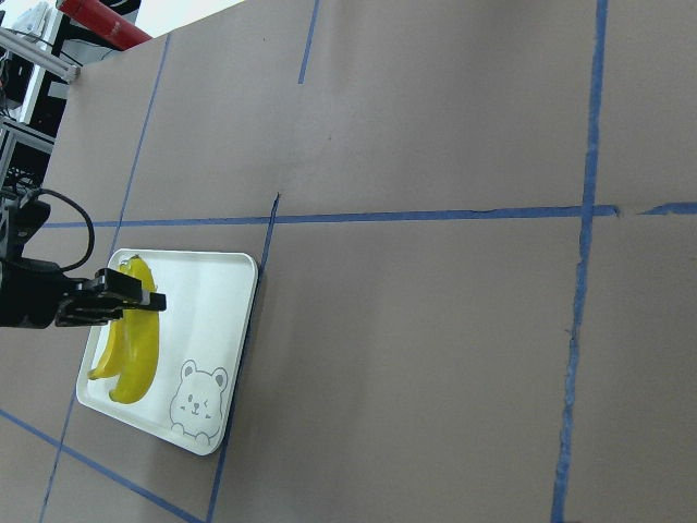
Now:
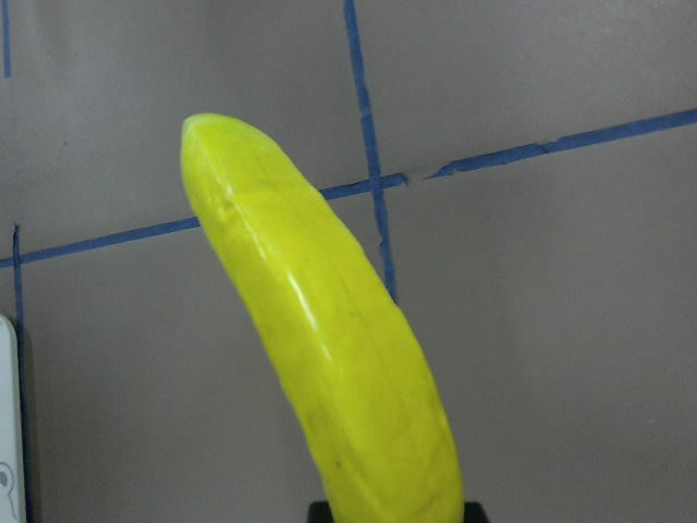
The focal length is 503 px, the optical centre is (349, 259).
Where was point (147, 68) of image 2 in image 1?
[408, 88]
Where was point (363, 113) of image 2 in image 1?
[589, 149]
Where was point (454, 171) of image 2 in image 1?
[669, 212]
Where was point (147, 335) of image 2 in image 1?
[355, 297]
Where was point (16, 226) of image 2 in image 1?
[279, 194]
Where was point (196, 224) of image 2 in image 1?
[415, 218]
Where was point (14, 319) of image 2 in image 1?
[259, 263]
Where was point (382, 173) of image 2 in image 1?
[596, 203]
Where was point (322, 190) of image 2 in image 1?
[534, 208]
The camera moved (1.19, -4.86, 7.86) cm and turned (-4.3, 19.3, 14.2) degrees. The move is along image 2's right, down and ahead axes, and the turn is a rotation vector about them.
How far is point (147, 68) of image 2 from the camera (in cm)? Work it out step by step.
Match in image 1: (408, 88)
Lens distortion: small
Without the rotation = (408, 88) rotated by (4.3, -19.3, -14.2) degrees = (185, 50)
Parallax in x = 185 - 147 = 38 px
Pixels from centre = 185 - 349 = -164 px
Depth = (focal length × move right - pixels from centre × move ahead) / parallax = (503 × 1.19 - (-164) × 7.86) / 38 = (598.57 - (-1289.04)) / 38 = 1887.61 / 38 = 49.7 cm
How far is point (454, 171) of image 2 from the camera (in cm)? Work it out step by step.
Match in image 1: (669, 212)
Lens distortion: small
Without the rotation = (669, 212) rotated by (4.3, -19.3, -14.2) degrees = (449, 133)
Parallax in y = 133 - 171 = -38 px
Pixels from centre = 133 - 259 = -126 px
Depth = (focal length × move down - pixels from centre × move ahead) / parallax = (503 × (-4.86) - (-126) × 7.86) / (-38) = (-2444.58 - (-990.36)) / (-38) = -1454.22 / (-38) = 38.3 cm
